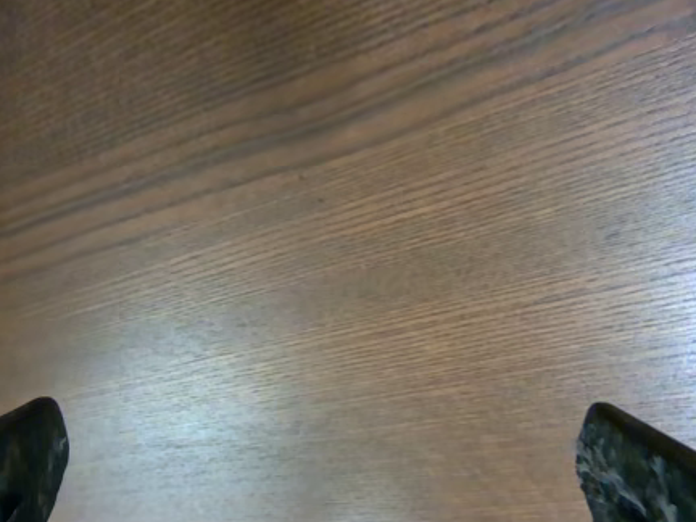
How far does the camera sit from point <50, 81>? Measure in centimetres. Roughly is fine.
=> 18
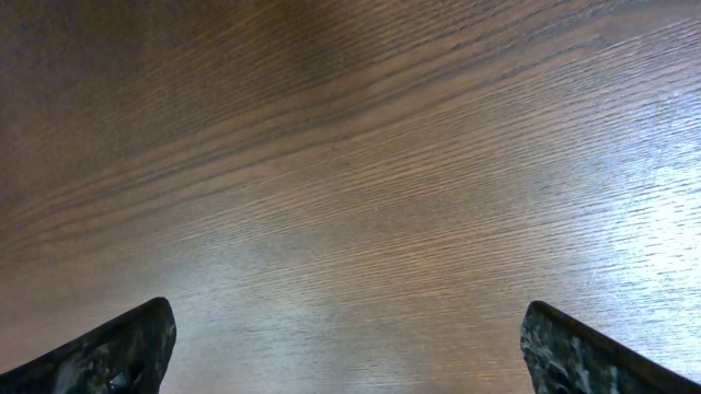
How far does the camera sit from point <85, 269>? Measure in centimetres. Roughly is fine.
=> 28
